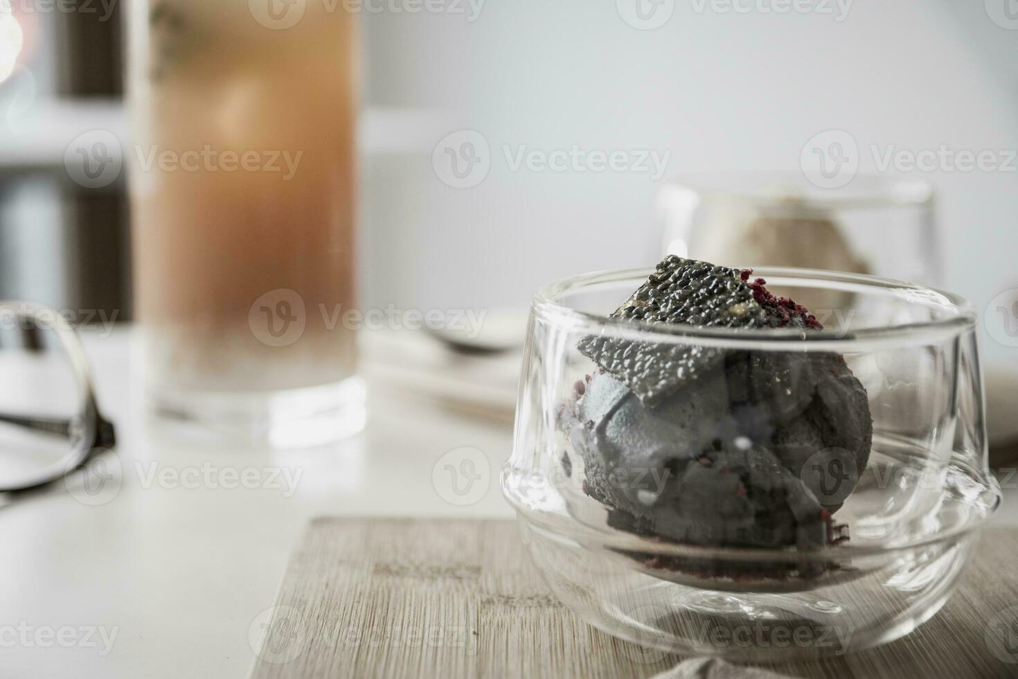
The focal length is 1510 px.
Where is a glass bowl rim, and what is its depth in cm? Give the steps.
Pixel: (755, 337)
Edges: (532, 310), (974, 319)
Size in the image = sqrt((974 - 532)^2 + (319 - 310)^2) = 442 px
Actual size ≈ 9.3 cm
Depth = focal length * actual size / size in the image = 1510 * 9.3 / 442 = 31.8 cm
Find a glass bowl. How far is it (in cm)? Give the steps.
Pixel: (758, 520)
Edges: (502, 483), (987, 463)
Size in the image = sqrt((987 - 502)^2 + (483 - 463)^2) = 485 px
Actual size ≈ 10.5 cm
Depth = focal length * actual size / size in the image = 1510 * 10.5 / 485 = 32.7 cm
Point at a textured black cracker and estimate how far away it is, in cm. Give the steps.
Pixel: (677, 307)
Edges: (606, 371), (744, 281)
Size in the image = sqrt((744 - 606)^2 + (371 - 281)^2) = 165 px
Actual size ≈ 3.6 cm
Depth = focal length * actual size / size in the image = 1510 * 3.6 / 165 = 32.9 cm
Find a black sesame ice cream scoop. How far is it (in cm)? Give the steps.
Pixel: (717, 422)
Edges: (585, 339), (842, 501)
Size in the image = sqrt((842 - 585)^2 + (501 - 339)^2) = 304 px
Actual size ≈ 6.3 cm
Depth = focal length * actual size / size in the image = 1510 * 6.3 / 304 = 31.3 cm
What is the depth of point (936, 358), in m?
0.32
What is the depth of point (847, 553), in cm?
31.2
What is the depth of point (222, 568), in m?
0.40
